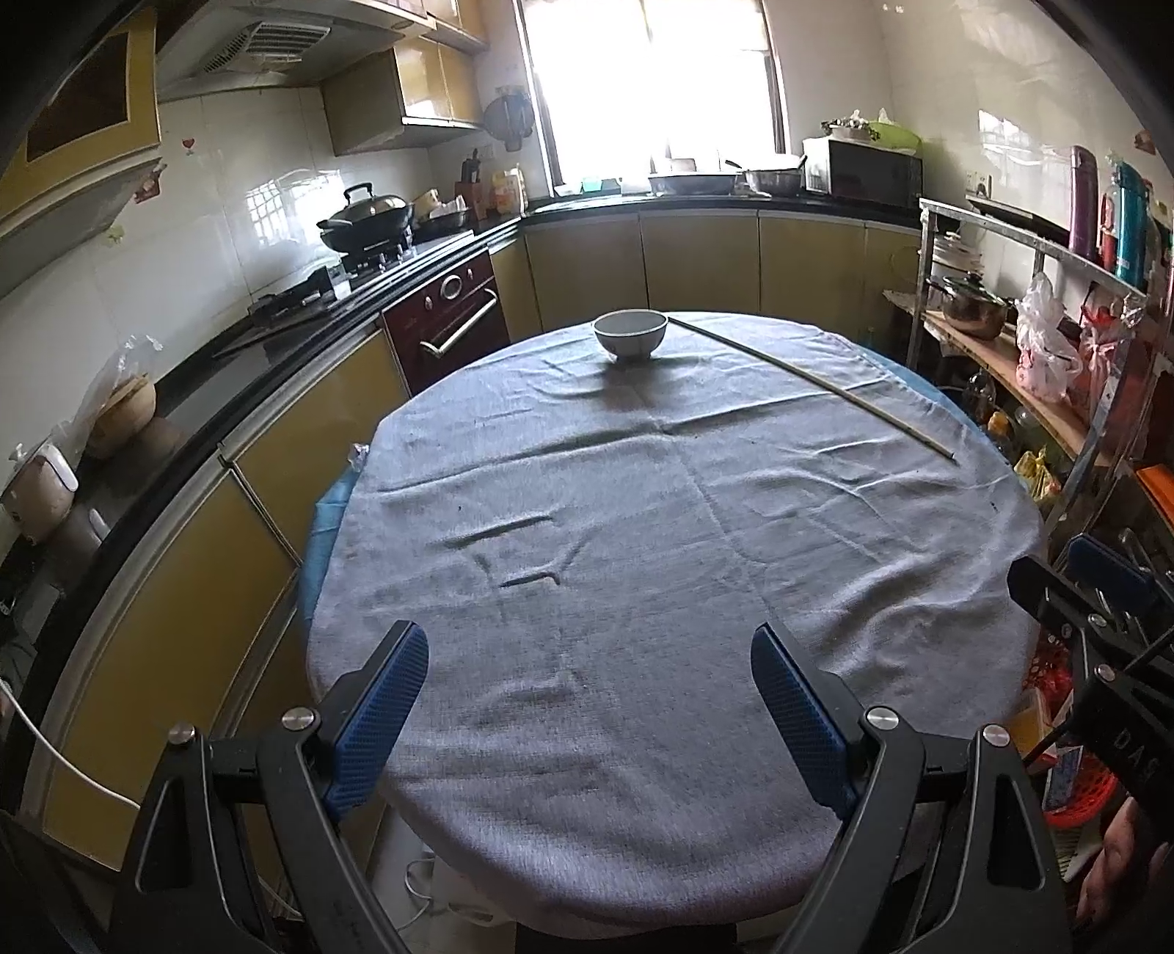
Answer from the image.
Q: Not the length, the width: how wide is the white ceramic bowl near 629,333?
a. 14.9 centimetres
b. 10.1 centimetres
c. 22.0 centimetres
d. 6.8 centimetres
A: b.
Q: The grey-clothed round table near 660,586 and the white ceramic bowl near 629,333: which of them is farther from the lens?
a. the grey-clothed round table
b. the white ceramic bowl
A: b.
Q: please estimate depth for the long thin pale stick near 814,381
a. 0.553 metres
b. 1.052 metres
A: a.
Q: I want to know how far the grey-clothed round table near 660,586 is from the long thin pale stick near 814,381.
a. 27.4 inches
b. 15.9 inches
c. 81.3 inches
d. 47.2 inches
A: b.
